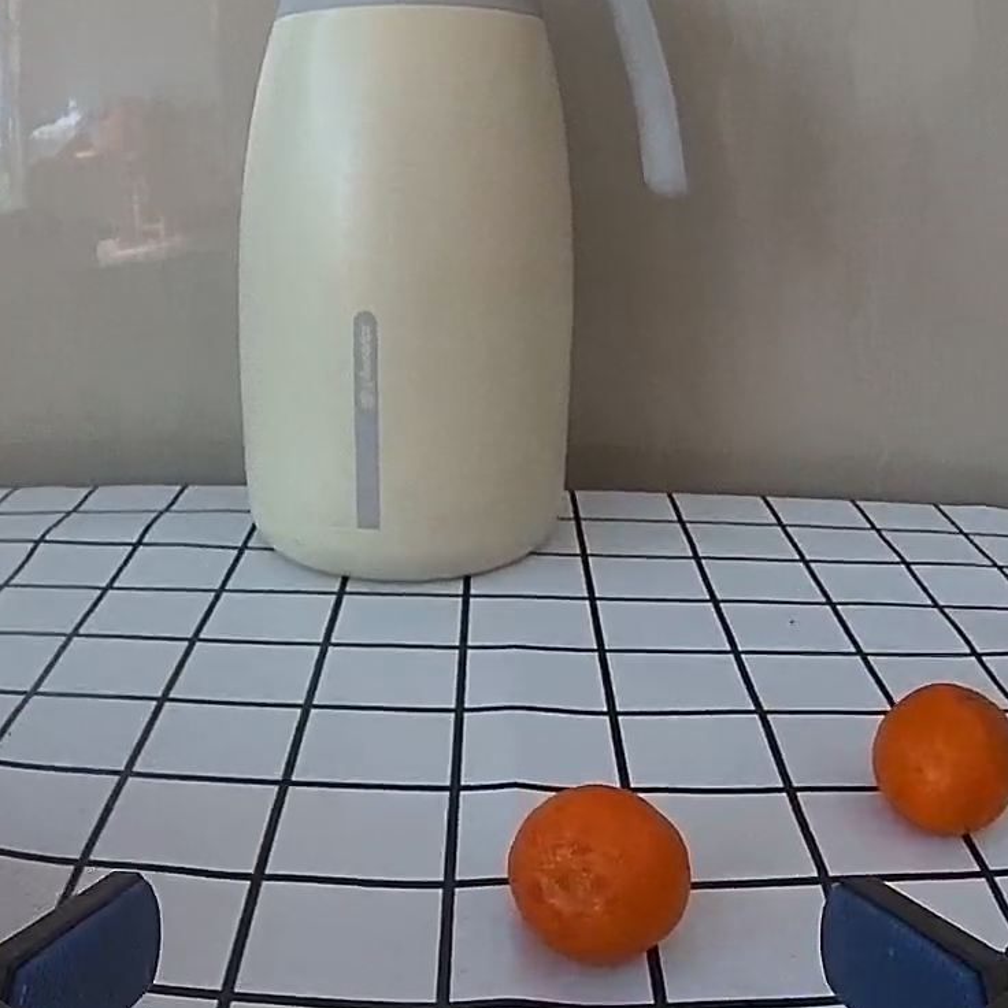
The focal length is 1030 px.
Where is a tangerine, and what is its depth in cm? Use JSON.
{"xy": [596, 862], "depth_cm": 20.0}
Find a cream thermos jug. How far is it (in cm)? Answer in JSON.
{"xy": [406, 175], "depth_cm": 32.2}
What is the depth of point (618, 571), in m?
0.40
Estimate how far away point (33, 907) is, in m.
0.23
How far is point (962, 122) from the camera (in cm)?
42.2
